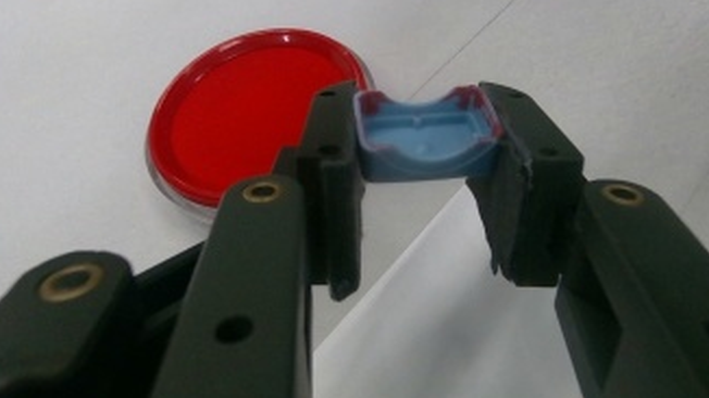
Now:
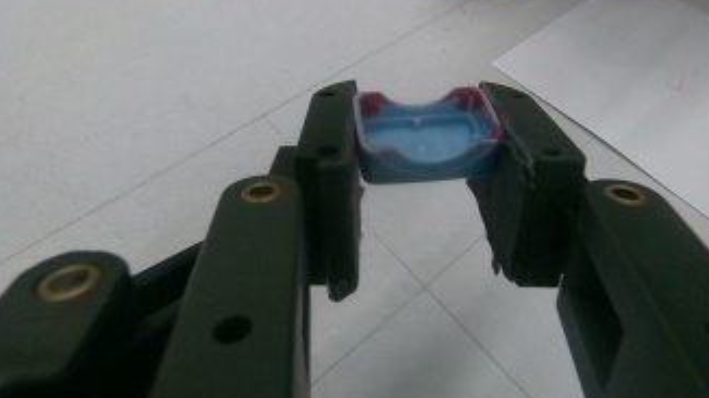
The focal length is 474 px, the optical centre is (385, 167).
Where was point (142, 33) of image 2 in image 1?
out of view
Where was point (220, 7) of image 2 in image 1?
out of view
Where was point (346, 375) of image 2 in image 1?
out of view
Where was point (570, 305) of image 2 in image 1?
on the gripper
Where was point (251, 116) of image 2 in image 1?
out of view
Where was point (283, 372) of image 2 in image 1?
on the gripper
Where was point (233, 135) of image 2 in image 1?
out of view
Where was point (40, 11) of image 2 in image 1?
out of view
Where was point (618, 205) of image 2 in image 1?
on the gripper
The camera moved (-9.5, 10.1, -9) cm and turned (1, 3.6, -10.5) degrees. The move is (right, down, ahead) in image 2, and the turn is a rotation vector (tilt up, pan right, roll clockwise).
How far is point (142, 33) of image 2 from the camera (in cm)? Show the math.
In image 1: out of view, so can't triangulate
Depth ~ 21.2 cm
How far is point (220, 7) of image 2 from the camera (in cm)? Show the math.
In image 1: out of view, so can't triangulate
Depth ~ 22.5 cm
